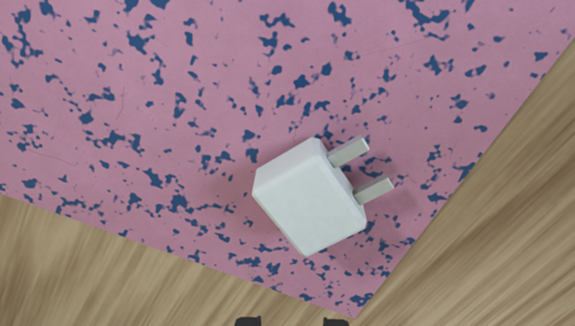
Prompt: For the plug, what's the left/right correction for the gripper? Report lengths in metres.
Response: 0.009 right

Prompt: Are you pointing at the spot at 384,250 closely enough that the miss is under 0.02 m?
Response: No.

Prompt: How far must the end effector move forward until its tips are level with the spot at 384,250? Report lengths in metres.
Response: 0.073

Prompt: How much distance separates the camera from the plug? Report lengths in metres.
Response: 0.169

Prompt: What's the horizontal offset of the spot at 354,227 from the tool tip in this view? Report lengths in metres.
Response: 0.026 right

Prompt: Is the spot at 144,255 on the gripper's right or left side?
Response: left

